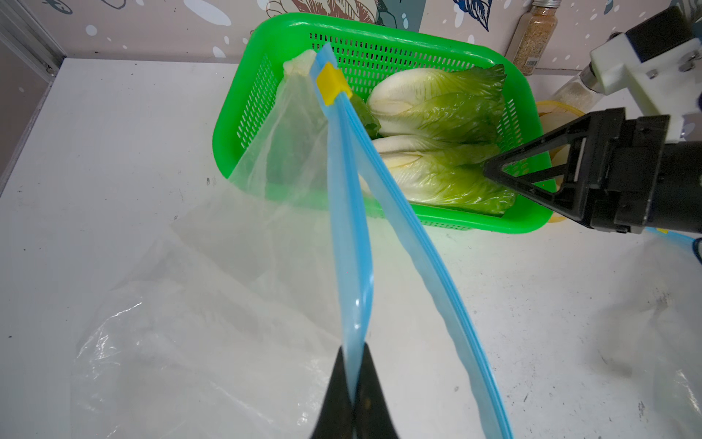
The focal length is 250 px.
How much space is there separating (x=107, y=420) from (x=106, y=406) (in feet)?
0.04

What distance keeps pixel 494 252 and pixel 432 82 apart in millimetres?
233

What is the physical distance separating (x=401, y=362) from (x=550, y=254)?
26.3cm

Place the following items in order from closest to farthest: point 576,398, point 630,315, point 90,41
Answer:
point 576,398
point 630,315
point 90,41

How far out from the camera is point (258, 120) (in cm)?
32.1

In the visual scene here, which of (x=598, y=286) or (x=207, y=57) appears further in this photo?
(x=207, y=57)

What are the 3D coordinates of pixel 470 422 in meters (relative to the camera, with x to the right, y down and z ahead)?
(0.130, 0.210, 0.266)

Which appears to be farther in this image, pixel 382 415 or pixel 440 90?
pixel 440 90

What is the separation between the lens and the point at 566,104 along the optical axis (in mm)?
415

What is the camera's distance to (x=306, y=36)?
348mm

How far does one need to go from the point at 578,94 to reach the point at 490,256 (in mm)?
303

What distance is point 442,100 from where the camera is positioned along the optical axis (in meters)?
0.32

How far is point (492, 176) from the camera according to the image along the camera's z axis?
0.22 m

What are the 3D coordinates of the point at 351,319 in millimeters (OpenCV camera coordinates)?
(1, 33, 84)

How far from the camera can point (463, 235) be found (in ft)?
1.15

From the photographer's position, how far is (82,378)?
24.3 cm

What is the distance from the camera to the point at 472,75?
1.054 feet
